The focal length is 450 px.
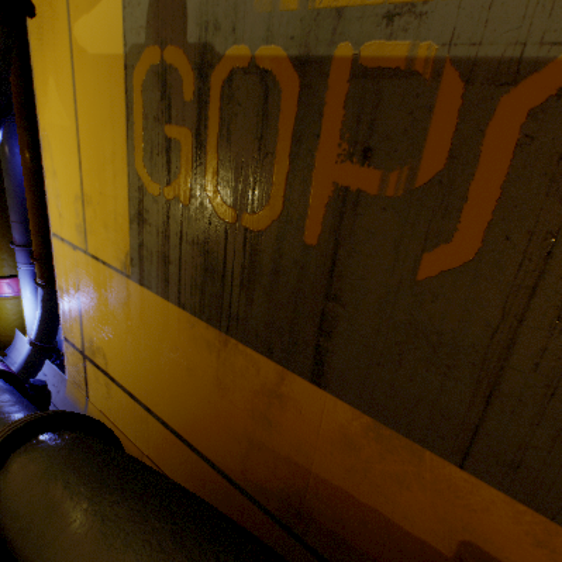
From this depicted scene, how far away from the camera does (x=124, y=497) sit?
1.79 meters

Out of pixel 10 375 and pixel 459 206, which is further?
pixel 10 375

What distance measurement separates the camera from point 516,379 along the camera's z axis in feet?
5.24

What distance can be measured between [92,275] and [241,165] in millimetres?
1968

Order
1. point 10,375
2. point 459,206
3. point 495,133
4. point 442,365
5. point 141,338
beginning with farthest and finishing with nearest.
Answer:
1. point 10,375
2. point 141,338
3. point 442,365
4. point 459,206
5. point 495,133

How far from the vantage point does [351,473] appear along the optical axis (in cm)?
216

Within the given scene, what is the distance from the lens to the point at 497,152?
60.3 inches

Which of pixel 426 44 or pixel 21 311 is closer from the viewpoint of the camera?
pixel 426 44

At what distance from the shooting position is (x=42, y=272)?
177 inches

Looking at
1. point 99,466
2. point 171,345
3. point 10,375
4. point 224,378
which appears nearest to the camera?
point 99,466

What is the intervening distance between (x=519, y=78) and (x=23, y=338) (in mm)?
5496

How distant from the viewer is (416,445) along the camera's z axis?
6.22 feet

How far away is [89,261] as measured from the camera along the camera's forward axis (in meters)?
3.59

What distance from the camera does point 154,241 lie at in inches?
114

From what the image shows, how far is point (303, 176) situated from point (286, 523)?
1.97 metres

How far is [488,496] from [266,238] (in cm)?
145

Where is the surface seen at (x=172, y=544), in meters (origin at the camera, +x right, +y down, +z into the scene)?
(-0.41, 0.99, 1.55)

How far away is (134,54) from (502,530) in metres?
2.96

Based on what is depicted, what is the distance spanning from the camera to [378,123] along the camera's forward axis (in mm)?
1776

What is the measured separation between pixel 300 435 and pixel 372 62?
1.72 metres

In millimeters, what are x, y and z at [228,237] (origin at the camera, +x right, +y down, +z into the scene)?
(-286, -219, 2427)

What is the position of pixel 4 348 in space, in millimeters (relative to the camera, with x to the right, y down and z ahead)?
(-3504, 863, 5370)
